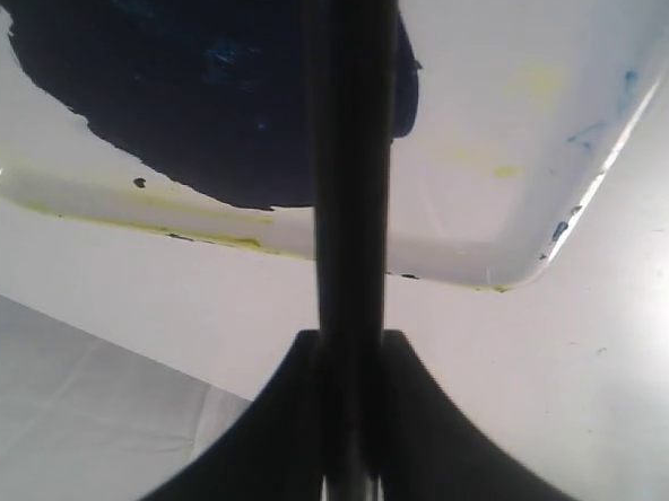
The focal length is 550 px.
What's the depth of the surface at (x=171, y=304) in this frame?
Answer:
41.0 cm.
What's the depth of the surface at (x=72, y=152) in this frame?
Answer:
23.5 cm.
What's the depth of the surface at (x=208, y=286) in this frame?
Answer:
35.4 cm.
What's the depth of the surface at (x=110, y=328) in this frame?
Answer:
52.7 cm.
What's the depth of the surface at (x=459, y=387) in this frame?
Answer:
42.5 cm.
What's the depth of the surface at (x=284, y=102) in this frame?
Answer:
17.3 cm.
